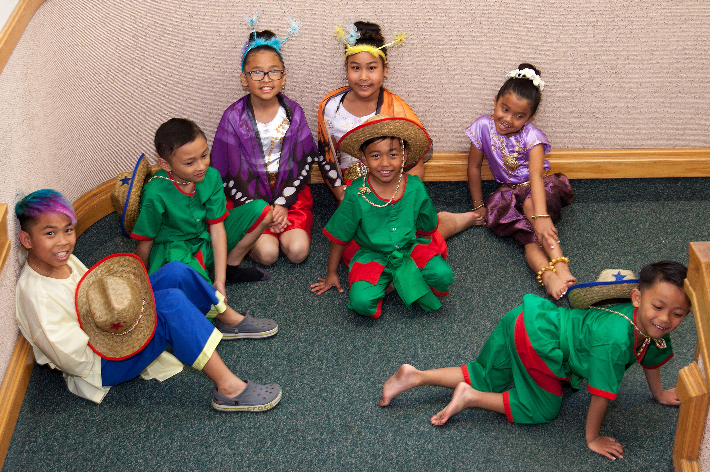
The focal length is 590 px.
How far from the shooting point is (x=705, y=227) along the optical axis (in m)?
2.78

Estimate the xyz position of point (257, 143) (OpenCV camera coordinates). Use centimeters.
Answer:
(-43, -41, 262)

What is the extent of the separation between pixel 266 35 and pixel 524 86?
1165 mm

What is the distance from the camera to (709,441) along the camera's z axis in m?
1.60

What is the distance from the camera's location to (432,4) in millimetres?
2697

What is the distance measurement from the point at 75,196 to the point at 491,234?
192cm

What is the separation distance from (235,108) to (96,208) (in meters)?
0.83

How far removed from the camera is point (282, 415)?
1.96 meters

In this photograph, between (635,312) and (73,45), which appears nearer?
(635,312)

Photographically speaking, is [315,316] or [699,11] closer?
[315,316]

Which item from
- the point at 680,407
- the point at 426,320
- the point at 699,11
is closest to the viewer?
the point at 680,407

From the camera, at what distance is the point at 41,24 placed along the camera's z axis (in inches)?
90.3

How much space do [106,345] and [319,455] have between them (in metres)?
0.76

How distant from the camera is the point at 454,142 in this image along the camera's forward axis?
3086mm

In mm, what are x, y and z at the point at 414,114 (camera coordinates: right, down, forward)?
(277, -566, 2748)

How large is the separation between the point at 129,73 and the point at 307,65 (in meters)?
0.81

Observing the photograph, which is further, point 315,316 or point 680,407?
point 315,316

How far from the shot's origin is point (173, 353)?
2.08 meters

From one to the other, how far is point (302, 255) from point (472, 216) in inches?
33.1

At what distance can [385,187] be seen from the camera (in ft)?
7.57

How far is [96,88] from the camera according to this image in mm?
2623

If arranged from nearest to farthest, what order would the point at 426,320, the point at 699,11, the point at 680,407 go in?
the point at 680,407 → the point at 426,320 → the point at 699,11

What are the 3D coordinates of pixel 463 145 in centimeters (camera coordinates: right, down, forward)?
(57, -48, 310)
